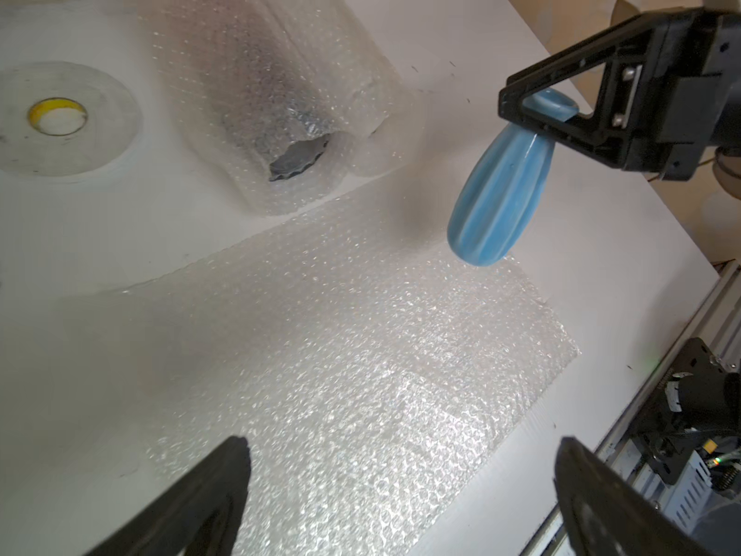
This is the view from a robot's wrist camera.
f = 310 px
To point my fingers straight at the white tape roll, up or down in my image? up
